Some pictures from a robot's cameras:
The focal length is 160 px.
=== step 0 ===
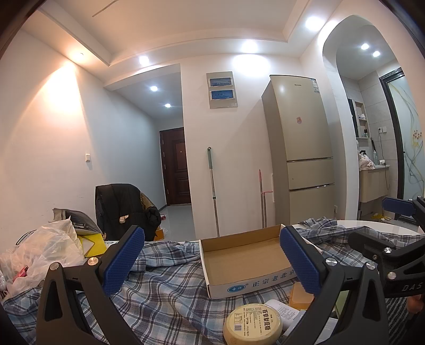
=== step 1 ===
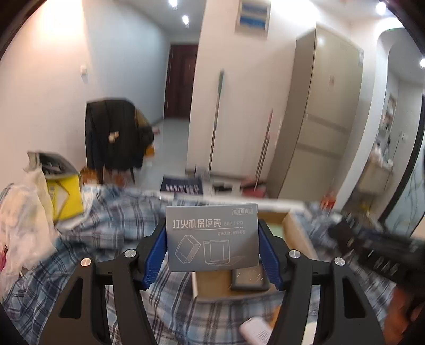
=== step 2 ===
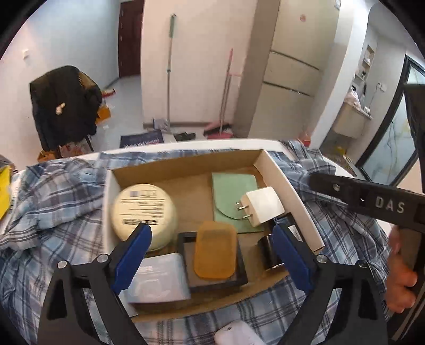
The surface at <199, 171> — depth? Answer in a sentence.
In camera coordinates, the surface at <199, 171> has a depth of 0.25 metres.

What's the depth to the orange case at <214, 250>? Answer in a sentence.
The range from the camera to the orange case at <214, 250> is 0.15 metres.

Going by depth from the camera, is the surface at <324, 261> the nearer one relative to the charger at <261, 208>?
yep

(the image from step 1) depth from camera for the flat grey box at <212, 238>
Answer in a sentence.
From where the picture was taken, the flat grey box at <212, 238> is about 0.10 metres away.

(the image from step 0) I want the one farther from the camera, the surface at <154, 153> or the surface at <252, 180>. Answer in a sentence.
Between the surface at <252, 180> and the surface at <154, 153>, the one that lies farther from the camera is the surface at <154, 153>.

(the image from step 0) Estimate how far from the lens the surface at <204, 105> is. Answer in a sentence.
The surface at <204, 105> sits 1.77 metres from the camera.

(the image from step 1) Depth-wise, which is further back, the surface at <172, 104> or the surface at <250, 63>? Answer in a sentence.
Depth comparison of the surface at <172, 104> and the surface at <250, 63>: the farther is the surface at <172, 104>.

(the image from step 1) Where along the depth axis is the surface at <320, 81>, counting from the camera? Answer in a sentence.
Relative to the camera, the surface at <320, 81> sits at a depth of 0.85 metres.

